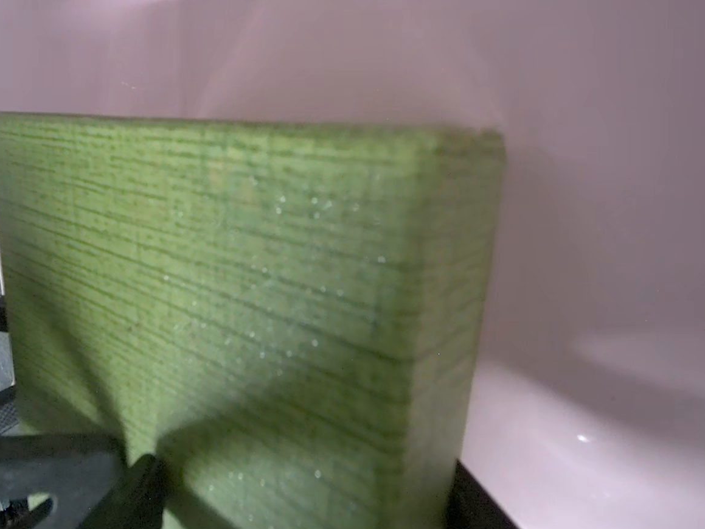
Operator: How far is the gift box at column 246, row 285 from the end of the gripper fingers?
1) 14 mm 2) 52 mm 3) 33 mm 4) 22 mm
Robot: 2
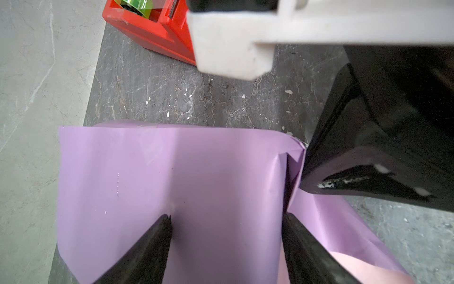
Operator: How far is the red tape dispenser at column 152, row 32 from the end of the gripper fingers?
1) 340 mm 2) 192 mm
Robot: 2
